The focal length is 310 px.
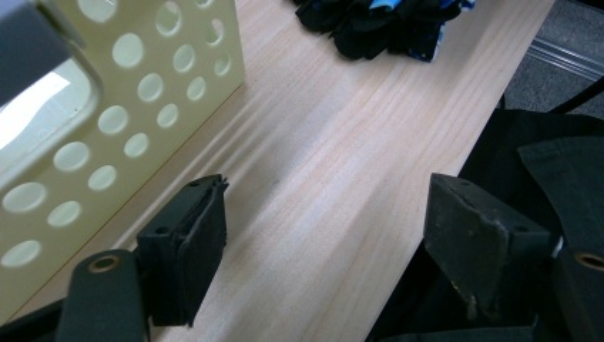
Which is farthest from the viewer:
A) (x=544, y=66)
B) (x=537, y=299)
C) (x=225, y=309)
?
(x=544, y=66)

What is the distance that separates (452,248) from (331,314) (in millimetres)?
48

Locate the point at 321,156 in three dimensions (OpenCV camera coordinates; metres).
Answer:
(0.008, -0.006, 0.131)

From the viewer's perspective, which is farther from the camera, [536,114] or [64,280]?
[536,114]

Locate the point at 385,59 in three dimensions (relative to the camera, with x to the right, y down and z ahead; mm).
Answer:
(42, -56, 154)

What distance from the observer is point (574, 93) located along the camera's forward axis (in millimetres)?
919

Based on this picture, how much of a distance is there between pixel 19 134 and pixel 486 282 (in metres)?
0.180

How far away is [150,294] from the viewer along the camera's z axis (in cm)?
6.3

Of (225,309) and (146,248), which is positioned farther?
(225,309)

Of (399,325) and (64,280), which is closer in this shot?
(64,280)

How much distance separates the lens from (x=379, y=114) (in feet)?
0.460

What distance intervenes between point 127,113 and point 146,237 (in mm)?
51

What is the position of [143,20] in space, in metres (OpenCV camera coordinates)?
(-0.042, -0.040, 0.082)

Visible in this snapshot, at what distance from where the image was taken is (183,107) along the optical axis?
116mm

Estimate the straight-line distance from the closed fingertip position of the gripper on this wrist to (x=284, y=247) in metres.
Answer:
0.026

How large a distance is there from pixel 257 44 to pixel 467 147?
11.2 cm

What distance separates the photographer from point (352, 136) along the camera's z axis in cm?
13.5

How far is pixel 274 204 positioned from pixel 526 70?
44.42 inches

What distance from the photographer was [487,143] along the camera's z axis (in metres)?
0.244

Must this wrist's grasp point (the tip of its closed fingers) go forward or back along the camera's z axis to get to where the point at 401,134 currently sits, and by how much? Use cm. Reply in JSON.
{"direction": "forward", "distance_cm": 2.2}

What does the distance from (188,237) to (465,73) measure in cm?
14.8

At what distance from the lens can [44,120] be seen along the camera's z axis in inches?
5.34

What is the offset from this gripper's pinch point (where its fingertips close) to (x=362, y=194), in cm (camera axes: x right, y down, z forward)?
(1.5, 0.2, 1.0)

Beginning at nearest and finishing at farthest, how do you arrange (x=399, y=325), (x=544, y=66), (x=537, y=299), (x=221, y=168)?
(x=537, y=299)
(x=221, y=168)
(x=399, y=325)
(x=544, y=66)

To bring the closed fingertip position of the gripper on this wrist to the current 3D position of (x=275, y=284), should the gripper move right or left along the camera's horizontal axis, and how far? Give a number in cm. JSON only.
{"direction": "left", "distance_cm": 1.9}

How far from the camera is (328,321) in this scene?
104 millimetres

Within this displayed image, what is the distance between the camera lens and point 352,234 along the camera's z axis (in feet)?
0.384
